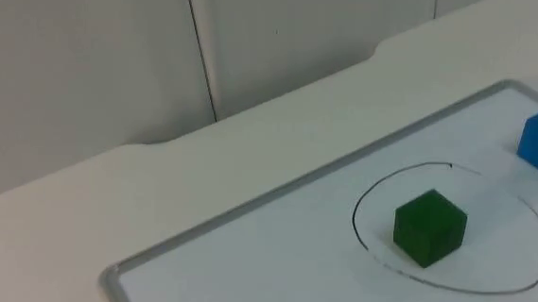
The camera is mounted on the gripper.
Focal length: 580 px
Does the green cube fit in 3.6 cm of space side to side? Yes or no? no
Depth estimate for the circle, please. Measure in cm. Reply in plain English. Around 58.2 cm.
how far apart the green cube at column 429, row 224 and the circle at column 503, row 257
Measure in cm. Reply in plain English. My estimate is 9.3 cm.
